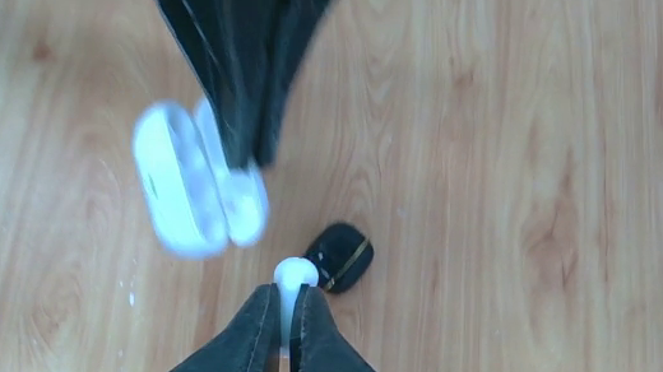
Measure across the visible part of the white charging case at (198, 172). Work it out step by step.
Actual size ≈ 6.4 cm
Edges: (180, 105), (221, 251)
Size in pixels = √((221 − 180)² + (251 − 105)²) = 152 px
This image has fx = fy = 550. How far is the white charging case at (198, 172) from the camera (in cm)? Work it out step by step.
Depth = focal length × actual size / size in pixels = 550 × 6.4 / 152 = 23.2 cm
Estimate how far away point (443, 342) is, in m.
0.435
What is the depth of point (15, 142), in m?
0.391
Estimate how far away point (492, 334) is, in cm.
44.7
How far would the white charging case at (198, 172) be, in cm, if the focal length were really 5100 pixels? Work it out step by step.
Depth = focal length × actual size / size in pixels = 5100 × 6.4 / 152 = 214.7 cm
